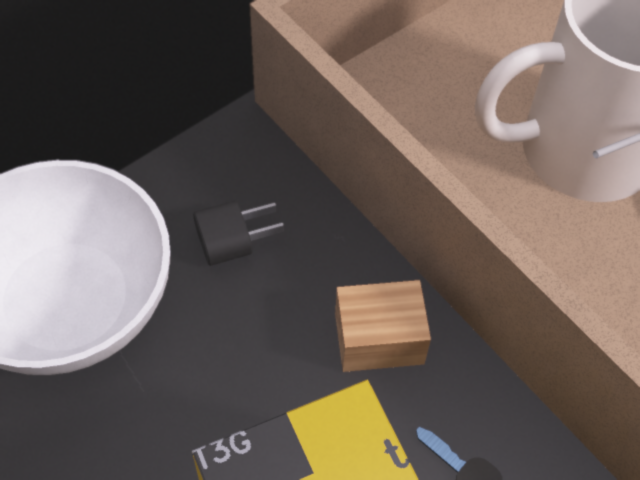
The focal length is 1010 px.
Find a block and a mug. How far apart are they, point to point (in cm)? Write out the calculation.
Block: pixel (382, 325), depth ≈ 46.2 cm
Mug: pixel (577, 101), depth ≈ 47.7 cm
Difference in the image plane ≈ 14.0 cm
Depth difference = 47.7 - 46.2 = 1.5 cm
Distance = √(difference in the image plane² + depth difference²) = √(14.0² + 1.5²) = 14.1 cm
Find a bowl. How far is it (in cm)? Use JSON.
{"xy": [75, 265], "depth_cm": 50.1}
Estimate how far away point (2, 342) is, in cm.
47.2
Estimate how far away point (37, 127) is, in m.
0.83
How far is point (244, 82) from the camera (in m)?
0.99
